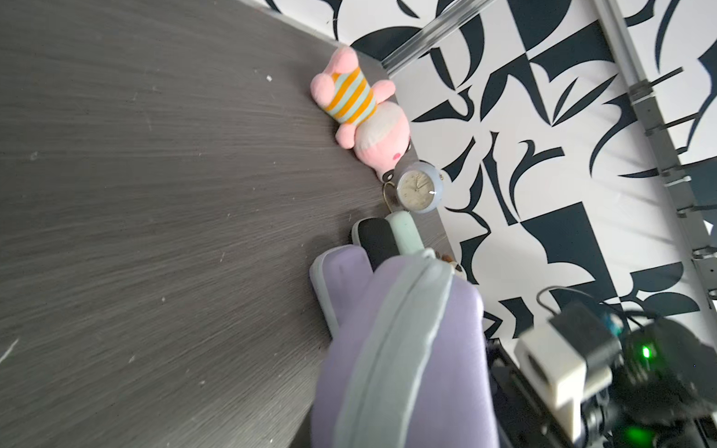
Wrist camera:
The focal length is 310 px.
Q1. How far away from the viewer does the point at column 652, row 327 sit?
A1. 7.4 in

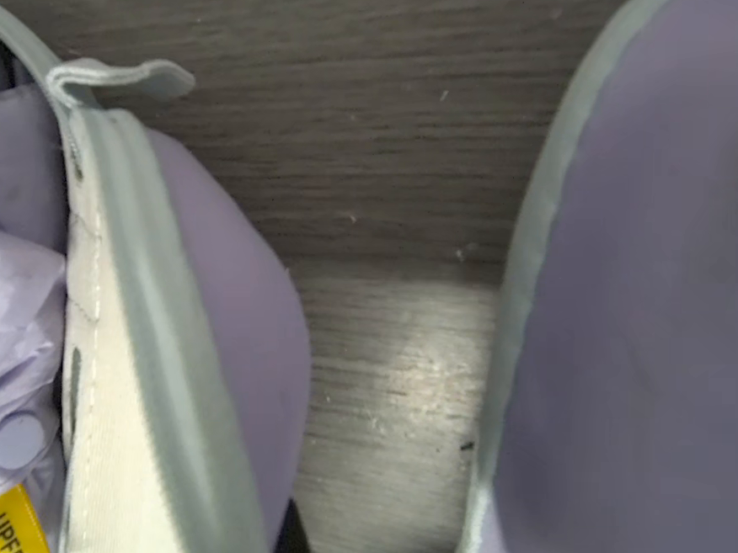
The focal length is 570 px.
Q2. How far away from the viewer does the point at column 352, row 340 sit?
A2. 5.5 in

